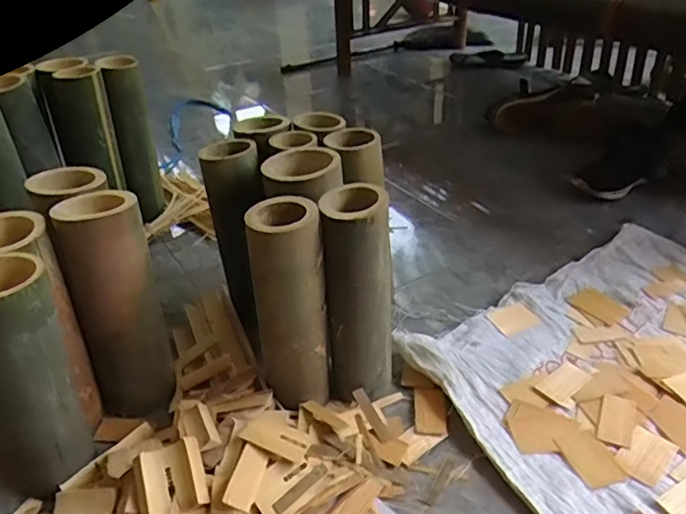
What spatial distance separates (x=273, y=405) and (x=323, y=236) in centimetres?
22.7

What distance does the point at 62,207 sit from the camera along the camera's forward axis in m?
0.657

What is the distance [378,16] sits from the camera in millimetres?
2160

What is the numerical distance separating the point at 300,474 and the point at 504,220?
0.669 m

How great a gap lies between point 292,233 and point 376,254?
10.9 cm

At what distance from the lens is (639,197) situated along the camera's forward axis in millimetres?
1221

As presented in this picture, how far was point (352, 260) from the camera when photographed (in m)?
0.647

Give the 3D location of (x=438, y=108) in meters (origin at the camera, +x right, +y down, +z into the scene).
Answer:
(0.410, -0.640, 2.497)

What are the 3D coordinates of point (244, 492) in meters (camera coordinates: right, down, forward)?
(-0.102, 0.244, 0.599)

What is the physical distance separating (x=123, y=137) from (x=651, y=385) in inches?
36.81

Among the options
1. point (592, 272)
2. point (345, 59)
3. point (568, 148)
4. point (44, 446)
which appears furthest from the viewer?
point (345, 59)

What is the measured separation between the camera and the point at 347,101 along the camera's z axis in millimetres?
2266

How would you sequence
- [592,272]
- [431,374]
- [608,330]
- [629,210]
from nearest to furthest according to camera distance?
1. [431,374]
2. [608,330]
3. [592,272]
4. [629,210]

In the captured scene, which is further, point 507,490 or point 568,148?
point 568,148

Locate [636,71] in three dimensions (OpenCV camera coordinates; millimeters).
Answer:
(901, -570, 1779)

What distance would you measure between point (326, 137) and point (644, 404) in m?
0.566

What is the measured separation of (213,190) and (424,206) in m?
0.553

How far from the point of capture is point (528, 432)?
0.709 metres

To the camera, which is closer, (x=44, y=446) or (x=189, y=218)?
(x=44, y=446)

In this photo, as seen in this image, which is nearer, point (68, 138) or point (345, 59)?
point (68, 138)

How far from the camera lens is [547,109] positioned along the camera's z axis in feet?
4.417

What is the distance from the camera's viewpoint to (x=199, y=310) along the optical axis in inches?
36.25

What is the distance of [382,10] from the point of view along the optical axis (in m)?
2.124
